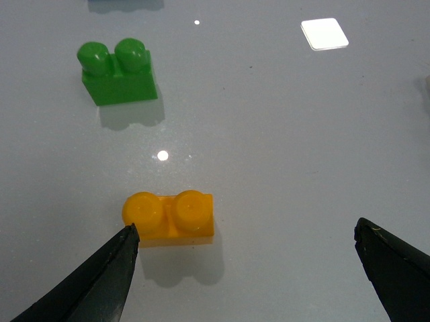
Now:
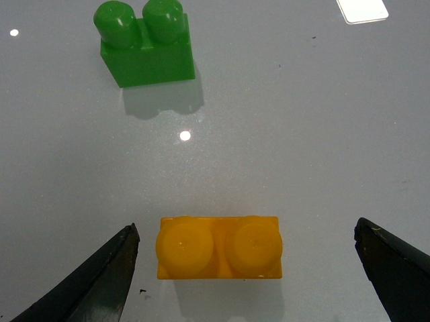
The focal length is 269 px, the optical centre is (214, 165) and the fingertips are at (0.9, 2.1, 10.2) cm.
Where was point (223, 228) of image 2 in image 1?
[171, 202]
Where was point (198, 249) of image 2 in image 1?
[151, 212]
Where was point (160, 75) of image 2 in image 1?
[129, 96]
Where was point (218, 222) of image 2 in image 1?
[169, 199]
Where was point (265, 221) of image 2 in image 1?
[201, 195]
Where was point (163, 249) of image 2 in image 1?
[127, 213]
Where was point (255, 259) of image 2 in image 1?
[190, 217]
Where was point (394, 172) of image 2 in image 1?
[308, 165]
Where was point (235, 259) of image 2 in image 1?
[177, 218]
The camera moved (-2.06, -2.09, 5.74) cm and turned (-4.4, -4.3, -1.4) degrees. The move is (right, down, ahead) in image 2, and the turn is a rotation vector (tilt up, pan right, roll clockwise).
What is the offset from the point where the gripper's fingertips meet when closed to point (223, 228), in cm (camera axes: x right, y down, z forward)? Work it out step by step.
In image 1: (171, 202)
Lens distortion: small
With the camera's turn undone = (171, 202) rotated by (4.4, 4.3, 1.4) degrees = (191, 180)
Parallax in y = 180 − 228 = -48 px
Pixels from centre = 180 − 165 = 15 px
Depth = (focal length × move down − pixels from centre × move ahead) ÷ parallax = (269 × (-2.09) − 15 × 5.74) ÷ (-48) = (-562.21 − 86.1) ÷ (-48) = -648.31 ÷ (-48) = 13.5 cm
Right of the camera = (x − centre x) × depth ÷ focal length = (223 − 214) × 13.5 ÷ 269 = 0.5 cm
Down from the camera = (y − centre y) × depth ÷ focal length = (228 − 165) × 13.5 ÷ 269 = 3.2 cm
From the fingertips = (right, down, depth) − fingertips = (0.5, 3.2, 13.5) − (0.9, 2.1, 10.2) = (-0.4, 1.1, 3.3) cm
Is that point where the fingertips would close? no
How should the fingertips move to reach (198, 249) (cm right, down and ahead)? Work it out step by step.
In image 1: (151, 212)
Lens distortion: small
With the camera's turn undone = (151, 212) rotated by (4.4, 4.3, 1.4) degrees = (172, 189)
Parallax in y = 189 − 249 = -60 px
Pixels from centre = 189 − 165 = 24 px
Depth = (focal length × move down − pixels from centre × move ahead) ÷ parallax = (269 × (-2.09) − 24 × 5.74) ÷ (-60) = (-562.21 − 137.76) ÷ (-60) = -699.97 ÷ (-60) = 11.7 cm
Right of the camera = (x − centre x) × depth ÷ focal length = (198 − 214) × 11.7 ÷ 269 = -0.7 cm
Down from the camera = (y − centre y) × depth ÷ focal length = (249 − 165) × 11.7 ÷ 269 = 3.7 cm
From the fingertips = (right, down, depth) − fingertips = (-0.7, 3.7, 11.7) − (0.9, 2.1, 10.2) = (-1.6, 1.6, 1.5) cm
Is that point where the fingertips would close? no
